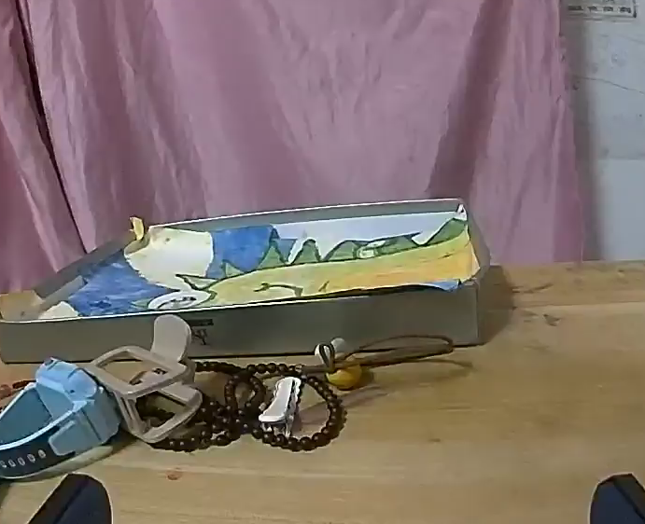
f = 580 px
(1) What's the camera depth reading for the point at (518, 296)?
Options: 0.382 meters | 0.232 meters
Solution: 0.382 meters
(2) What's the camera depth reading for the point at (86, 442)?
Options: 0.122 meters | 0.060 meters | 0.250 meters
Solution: 0.250 meters
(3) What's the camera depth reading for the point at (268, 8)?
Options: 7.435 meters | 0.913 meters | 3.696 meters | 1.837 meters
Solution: 0.913 meters
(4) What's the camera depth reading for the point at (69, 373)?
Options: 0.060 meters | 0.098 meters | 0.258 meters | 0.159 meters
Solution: 0.258 meters
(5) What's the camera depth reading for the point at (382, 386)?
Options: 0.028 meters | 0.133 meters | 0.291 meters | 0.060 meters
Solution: 0.291 meters
